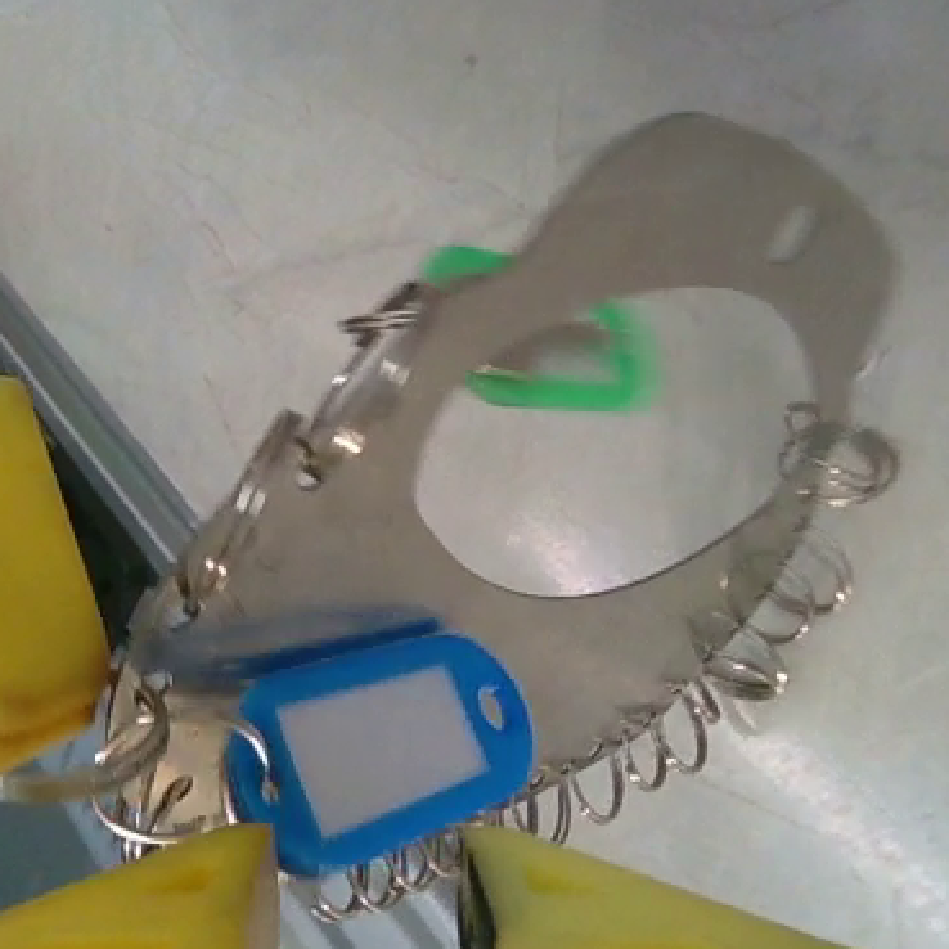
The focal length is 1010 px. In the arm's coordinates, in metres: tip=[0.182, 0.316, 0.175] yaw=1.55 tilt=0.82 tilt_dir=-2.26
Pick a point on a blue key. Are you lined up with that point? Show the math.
Blue key: at (369, 757)
Spot straight below the gripper: (412, 858)
Offset right in the picture ≈ -0.007 m
Offset up in the picture ≈ 0.009 m
Picture right, in the arm's axes = (cos(yaw), sin(yaw)) = (cos(1.55), sin(1.55)) = (0.021, 1.000)
Picture up, in the arm's axes = (-sin(yaw), cos(yaw)) = (-1.000, 0.021)
Move = offset right · picture right + offset up · picture up = -0.007 · (0.021, 1.000) + 0.009 · (-1.000, 0.021) = (-0.009, -0.007) m
Target = tip + move = (0.182, 0.316) + (-0.009, -0.007) = (0.173, 0.309) m
Distance to move = √((-0.009)² + (-0.007)²) = 0.011 m
Lined up (within 0.02 m)? 0.011 < 0.02, so yes
